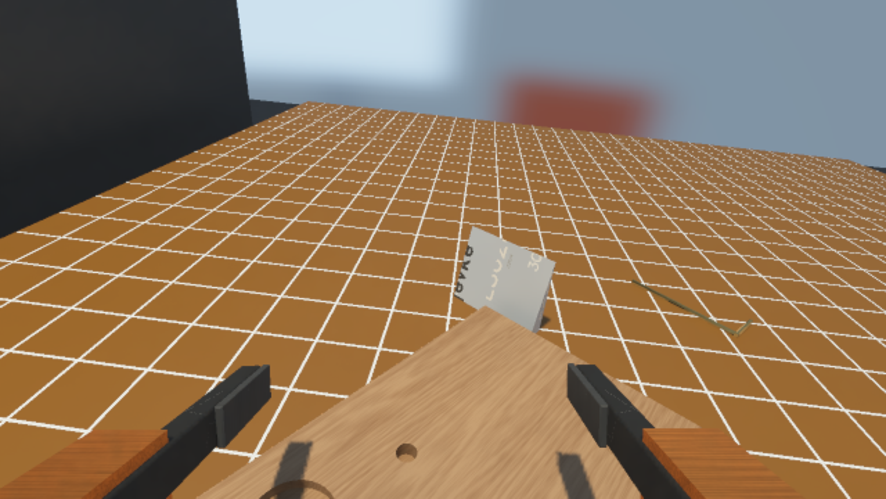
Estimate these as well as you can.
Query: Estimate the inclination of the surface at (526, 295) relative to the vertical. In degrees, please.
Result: about 13 degrees
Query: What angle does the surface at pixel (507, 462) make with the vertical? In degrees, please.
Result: about 90 degrees
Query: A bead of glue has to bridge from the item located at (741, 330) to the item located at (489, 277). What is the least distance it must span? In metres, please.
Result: about 0.117m
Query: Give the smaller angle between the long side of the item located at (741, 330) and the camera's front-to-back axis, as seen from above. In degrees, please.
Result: about 41 degrees
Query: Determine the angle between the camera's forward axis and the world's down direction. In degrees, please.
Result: about 61 degrees
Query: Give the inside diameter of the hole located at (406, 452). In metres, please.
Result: about 0.009m
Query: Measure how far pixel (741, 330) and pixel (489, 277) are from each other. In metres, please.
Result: about 0.186m
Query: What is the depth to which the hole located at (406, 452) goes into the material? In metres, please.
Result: about 0.008m
